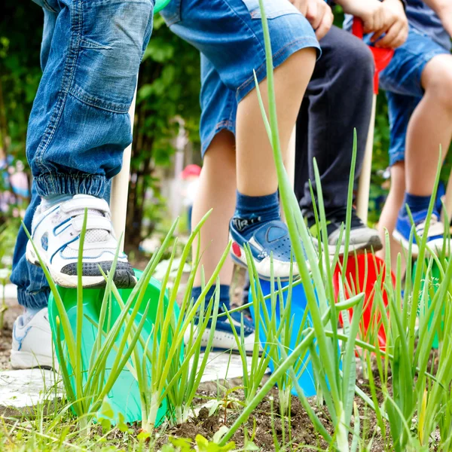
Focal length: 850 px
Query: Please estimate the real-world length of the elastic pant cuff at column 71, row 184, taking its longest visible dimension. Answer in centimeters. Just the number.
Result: 9.7
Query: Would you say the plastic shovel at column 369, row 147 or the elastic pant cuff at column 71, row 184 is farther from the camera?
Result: plastic shovel
